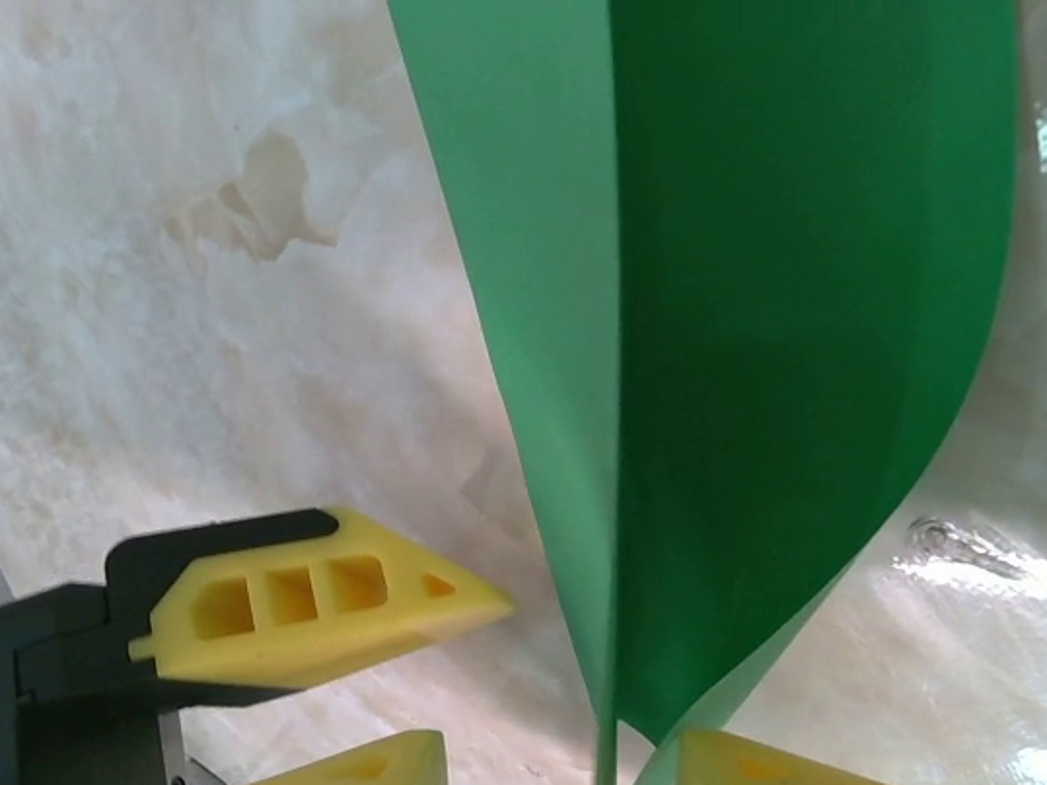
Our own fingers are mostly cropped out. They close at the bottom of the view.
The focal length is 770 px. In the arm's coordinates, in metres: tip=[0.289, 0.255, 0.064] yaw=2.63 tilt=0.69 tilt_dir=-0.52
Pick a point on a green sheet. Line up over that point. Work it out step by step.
Green sheet: pixel (728, 209)
Going straight down, the gripper lands at: (754, 586)
Error right in the picture ~ -0.010 m
Error up in the picture ~ 0.059 m
Picture right, in the arm's axes = (cos(yaw), sin(yaw)) = (cos(2.63), sin(2.63)) = (-0.872, 0.490)
Picture up, in the arm's axes = (-sin(yaw), cos(yaw)) = (-0.490, -0.872)
Move = error right * picture right + error up * picture up = -0.010 * (-0.872, 0.490) + 0.059 * (-0.490, -0.872) = (-0.020, -0.056) m
New position = tip + move = (0.289, 0.255) + (-0.020, -0.056) = (0.269, 0.199) m
Length of the move = sqrt((-0.020)**2 + (-0.056)**2) = 0.059 m
Lined up already (within 0.02 m)? 0.059 >= 0.02, so no
